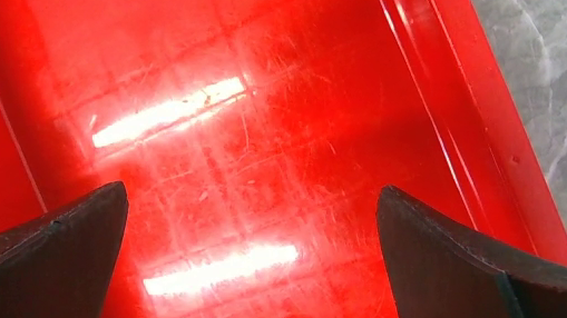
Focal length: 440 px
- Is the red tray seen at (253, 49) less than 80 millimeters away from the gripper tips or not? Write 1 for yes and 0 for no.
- 0
